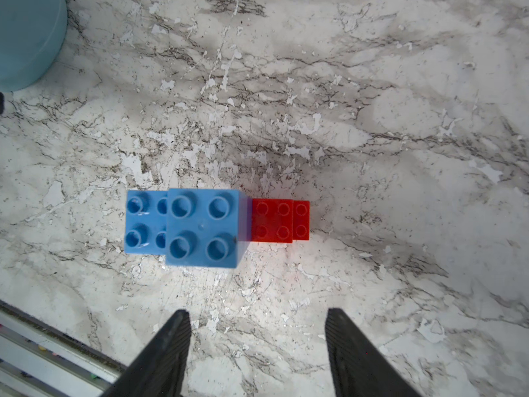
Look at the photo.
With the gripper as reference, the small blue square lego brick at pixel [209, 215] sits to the left.
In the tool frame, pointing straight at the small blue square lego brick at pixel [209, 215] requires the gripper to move up.
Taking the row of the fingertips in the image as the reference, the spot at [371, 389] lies below it.
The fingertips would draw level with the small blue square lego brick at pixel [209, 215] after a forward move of 0.7 in.
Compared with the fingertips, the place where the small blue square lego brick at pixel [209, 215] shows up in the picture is higher.
